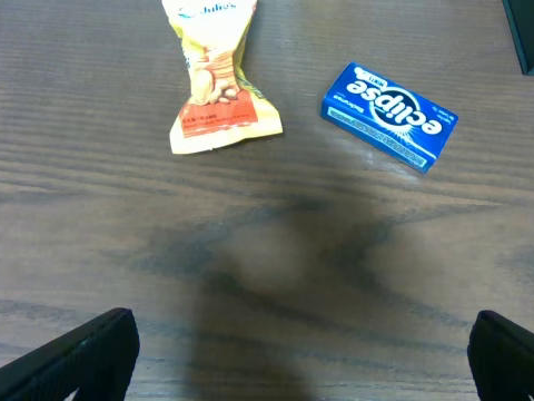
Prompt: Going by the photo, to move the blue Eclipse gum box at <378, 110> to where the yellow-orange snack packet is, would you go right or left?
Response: left

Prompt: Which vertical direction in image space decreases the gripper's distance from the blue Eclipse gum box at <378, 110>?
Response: up

